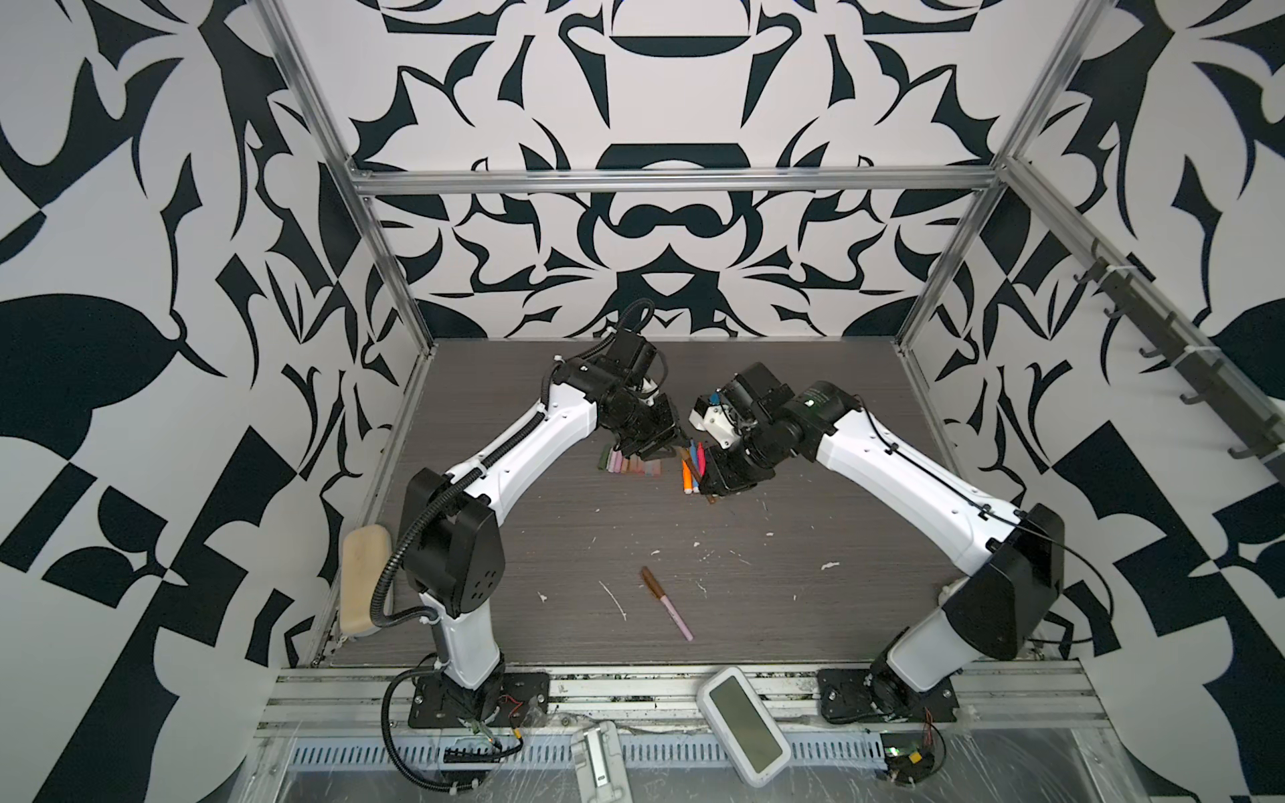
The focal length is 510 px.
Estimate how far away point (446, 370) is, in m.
1.237
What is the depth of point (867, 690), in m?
0.750
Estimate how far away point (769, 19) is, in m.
0.769
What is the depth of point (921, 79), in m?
0.837
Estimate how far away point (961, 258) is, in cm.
106.8
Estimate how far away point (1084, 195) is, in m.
0.776
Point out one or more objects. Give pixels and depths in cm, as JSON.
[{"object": "grey hook rack", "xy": [1216, 385], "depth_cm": 55.8}, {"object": "white tablet device", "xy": [748, 731], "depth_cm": 69.0}, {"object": "aluminium horizontal back bar", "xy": [592, 178], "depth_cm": 95.3}, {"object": "white bracket front rail", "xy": [603, 777], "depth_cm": 67.4}, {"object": "small circuit board", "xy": [909, 755], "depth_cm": 71.1}]
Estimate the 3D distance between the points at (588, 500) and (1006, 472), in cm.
78.1
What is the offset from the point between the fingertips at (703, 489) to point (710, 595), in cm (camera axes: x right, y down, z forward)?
2.1, 19.2, 7.5
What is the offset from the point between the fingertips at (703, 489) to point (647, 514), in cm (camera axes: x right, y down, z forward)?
-8.4, 8.1, 17.8
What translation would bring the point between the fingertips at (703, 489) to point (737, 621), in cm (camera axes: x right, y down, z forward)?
6.1, 22.3, 4.7
